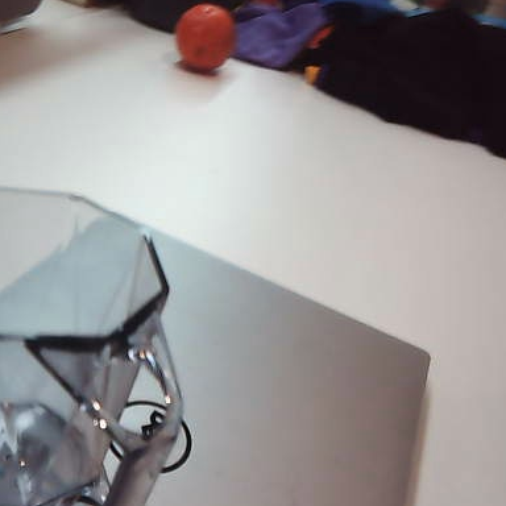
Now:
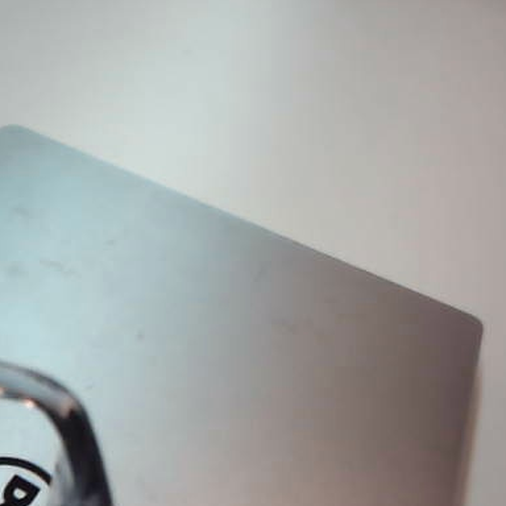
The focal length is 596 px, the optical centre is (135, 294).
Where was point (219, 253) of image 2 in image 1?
[255, 300]
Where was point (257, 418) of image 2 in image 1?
[288, 392]
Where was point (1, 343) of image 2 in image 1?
hidden
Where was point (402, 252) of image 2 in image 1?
[372, 313]
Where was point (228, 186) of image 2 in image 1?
[252, 263]
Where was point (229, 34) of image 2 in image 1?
[244, 162]
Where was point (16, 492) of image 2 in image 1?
[151, 416]
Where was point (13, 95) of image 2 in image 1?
[98, 193]
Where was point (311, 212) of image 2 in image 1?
[310, 284]
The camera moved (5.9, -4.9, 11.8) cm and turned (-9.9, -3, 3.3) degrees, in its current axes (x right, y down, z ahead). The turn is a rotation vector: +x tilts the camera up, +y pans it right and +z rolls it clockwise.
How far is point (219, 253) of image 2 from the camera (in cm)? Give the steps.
In image 1: (255, 300)
Lens distortion: small
With the camera's turn undone = (255, 300) rotated by (9.9, 3, -3.3) degrees = (287, 188)
Parallax in x = 287 − 219 = 68 px
Pixels from centre = 287 − 135 = 152 px
Depth = (focal length × move right − pixels from centre × move ahead) ÷ parallax = (596 × 5.9 − 152 × 11.8) ÷ 68 = (3516.4 − 1793.6) ÷ 68 = 1722.8 ÷ 68 = 25.3 cm
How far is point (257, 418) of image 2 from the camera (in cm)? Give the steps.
In image 1: (288, 392)
Lens distortion: small
With the camera's turn undone = (288, 392) rotated by (9.9, 3, -3.3) degrees = (322, 279)
Parallax in y = 279 − 418 = -139 px
Pixels from centre = 279 − 294 = -15 px
Depth = (focal length × move down − pixels from centre × move ahead) ÷ parallax = (596 × (-4.9) − (-15) × 11.8) ÷ (-139) = (-2920.4 − (-177)) ÷ (-139) = -2743.4 ÷ (-139) = 19.7 cm
